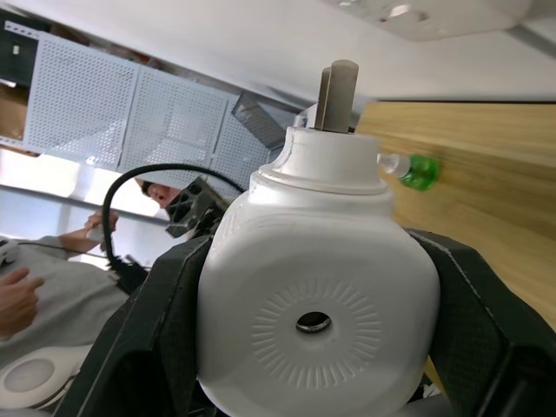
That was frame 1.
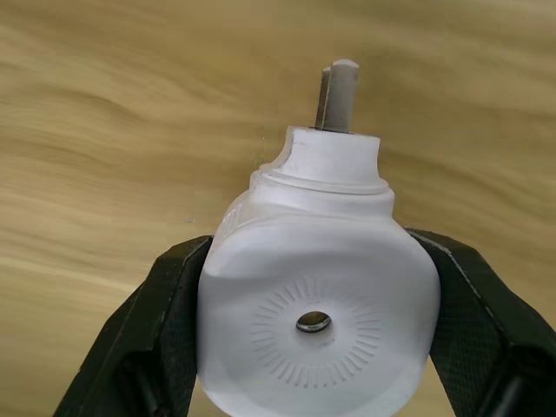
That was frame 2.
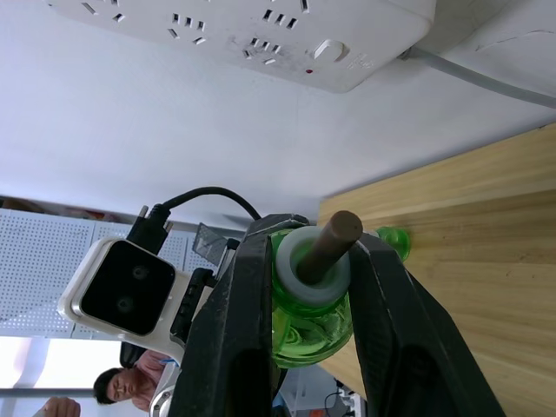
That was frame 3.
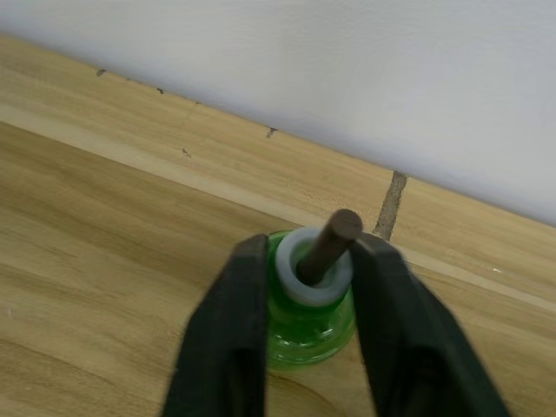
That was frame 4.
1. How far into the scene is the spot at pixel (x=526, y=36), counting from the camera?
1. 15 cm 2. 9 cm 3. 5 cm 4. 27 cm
1
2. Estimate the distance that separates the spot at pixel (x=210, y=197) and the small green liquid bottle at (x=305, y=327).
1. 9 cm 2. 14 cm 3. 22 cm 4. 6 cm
1
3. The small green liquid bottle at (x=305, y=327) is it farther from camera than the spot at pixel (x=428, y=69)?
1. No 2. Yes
1
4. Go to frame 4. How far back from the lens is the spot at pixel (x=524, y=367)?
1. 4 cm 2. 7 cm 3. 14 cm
3
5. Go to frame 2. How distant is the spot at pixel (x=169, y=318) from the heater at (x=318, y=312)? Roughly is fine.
4 cm
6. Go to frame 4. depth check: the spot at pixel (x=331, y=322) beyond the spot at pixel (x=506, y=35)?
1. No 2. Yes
1
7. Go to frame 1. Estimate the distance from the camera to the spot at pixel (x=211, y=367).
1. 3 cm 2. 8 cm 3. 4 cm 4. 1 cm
2
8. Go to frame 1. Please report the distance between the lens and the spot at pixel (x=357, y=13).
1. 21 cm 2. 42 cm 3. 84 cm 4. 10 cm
1
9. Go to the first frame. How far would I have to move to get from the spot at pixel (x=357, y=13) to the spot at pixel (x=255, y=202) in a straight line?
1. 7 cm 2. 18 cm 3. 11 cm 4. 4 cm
2
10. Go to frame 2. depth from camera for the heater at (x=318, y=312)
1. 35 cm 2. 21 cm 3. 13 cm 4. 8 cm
4
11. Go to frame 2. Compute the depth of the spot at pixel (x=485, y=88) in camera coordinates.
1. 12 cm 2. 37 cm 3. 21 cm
1
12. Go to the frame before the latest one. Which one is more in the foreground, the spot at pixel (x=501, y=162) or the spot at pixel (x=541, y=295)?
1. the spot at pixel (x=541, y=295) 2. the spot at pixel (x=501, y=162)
1
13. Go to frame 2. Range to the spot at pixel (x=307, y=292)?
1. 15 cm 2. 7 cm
2
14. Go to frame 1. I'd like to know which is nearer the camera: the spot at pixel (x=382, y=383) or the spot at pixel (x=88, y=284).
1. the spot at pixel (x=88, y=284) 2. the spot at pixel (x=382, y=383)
2
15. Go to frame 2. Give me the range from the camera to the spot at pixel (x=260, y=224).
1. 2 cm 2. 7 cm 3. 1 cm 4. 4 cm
2
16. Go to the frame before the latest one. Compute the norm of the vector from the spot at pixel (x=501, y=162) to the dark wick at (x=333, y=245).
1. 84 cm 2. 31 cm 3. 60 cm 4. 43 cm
2
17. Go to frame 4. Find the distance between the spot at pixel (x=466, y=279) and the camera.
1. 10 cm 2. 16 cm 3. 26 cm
2
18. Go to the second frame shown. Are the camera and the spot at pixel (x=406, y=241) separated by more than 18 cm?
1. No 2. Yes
1
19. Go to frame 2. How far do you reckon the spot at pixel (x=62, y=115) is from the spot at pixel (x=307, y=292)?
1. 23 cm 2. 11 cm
2
